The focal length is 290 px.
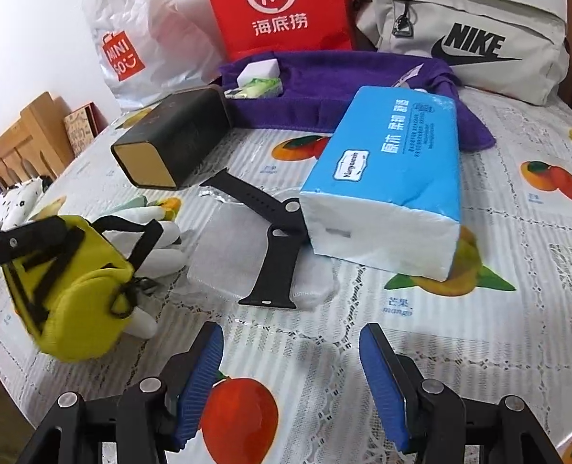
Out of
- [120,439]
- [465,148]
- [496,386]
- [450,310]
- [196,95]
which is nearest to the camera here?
[120,439]

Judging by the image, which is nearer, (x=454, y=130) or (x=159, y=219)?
(x=454, y=130)

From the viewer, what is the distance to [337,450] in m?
0.11

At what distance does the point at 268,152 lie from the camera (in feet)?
0.96

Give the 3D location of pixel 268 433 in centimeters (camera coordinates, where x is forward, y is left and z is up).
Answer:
(12.3, 0.9, -10.1)

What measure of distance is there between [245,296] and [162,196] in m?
0.17

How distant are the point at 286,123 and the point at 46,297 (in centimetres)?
27.9

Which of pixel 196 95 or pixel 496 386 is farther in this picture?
pixel 196 95

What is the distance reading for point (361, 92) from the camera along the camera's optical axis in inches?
9.05

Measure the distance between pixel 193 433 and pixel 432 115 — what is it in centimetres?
22.6

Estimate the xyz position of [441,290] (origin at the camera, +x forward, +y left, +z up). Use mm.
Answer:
(157, -94, -34)

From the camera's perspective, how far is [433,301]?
0.503 feet

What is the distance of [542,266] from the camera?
0.15 metres

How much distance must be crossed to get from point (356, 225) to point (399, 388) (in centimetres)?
9.9

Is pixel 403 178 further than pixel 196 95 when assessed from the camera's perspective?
No

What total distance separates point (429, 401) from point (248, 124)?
1.086ft

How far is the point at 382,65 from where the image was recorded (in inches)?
15.11

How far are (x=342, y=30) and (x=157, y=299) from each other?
1.541ft

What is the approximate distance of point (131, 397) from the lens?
65 mm

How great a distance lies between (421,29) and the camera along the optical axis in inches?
12.65

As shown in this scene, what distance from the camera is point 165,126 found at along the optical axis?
254 mm

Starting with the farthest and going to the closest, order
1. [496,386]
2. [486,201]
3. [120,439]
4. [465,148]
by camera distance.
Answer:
1. [465,148]
2. [486,201]
3. [496,386]
4. [120,439]

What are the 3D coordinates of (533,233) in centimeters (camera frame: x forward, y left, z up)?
(16.6, -18.8, 0.3)
